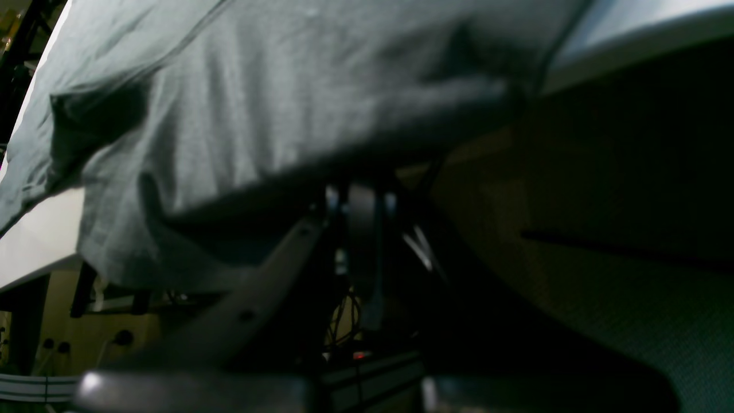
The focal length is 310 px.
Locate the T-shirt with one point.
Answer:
(275, 102)

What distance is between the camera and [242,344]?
0.169 ft

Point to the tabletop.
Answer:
[35,241]

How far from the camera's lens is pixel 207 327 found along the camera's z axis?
2.19 inches

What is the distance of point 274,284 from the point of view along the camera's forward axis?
0.216ft
